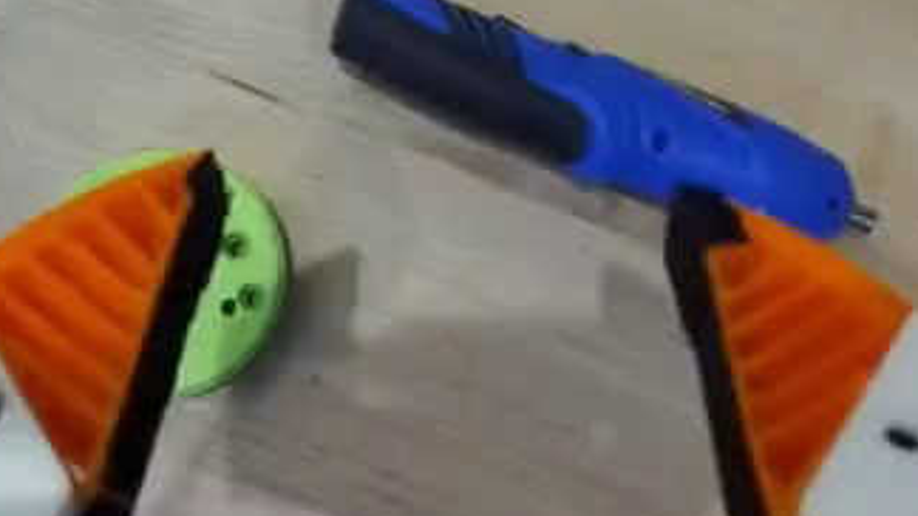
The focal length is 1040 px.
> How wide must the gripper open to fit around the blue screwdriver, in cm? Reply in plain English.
About 5 cm across.
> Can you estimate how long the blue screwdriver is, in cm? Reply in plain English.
Roughly 22 cm at its longest.
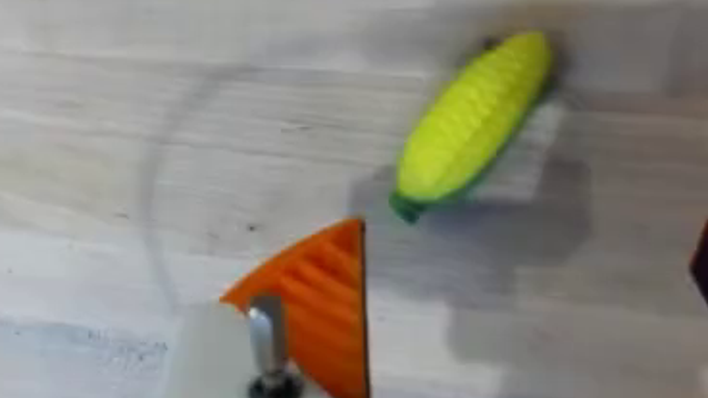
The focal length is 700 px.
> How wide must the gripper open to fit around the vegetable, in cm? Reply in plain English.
About 3 cm across.
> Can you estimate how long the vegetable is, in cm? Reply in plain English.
Roughly 9 cm at its longest.
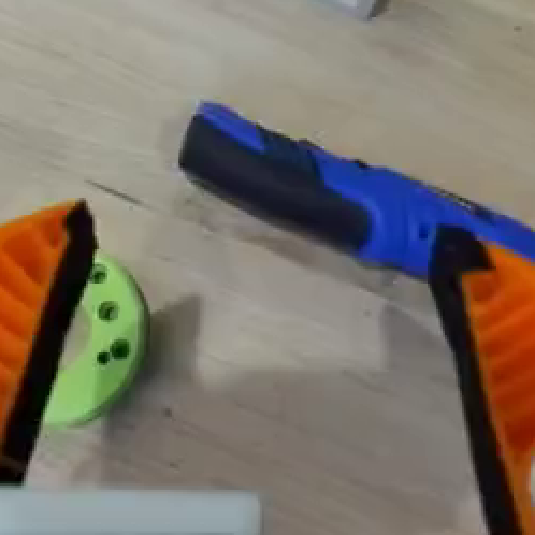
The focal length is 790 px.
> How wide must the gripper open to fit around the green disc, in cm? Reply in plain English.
About 3 cm across.
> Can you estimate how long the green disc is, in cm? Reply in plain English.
Roughly 7 cm at its longest.
